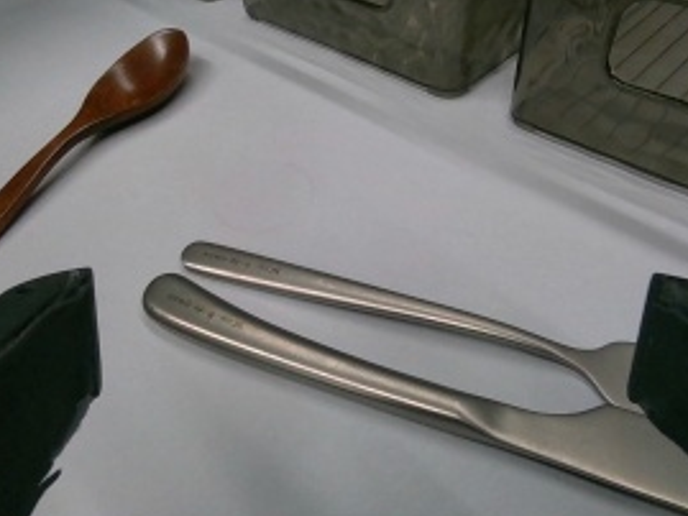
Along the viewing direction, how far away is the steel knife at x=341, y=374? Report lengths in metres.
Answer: 0.157 m
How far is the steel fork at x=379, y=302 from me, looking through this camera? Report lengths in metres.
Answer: 0.171 m
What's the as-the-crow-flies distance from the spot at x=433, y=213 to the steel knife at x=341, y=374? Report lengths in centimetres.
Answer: 7.0 cm
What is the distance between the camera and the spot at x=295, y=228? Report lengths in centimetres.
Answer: 19.8 cm
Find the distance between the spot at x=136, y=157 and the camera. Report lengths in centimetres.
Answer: 23.4 cm
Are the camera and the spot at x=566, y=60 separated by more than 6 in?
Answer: yes
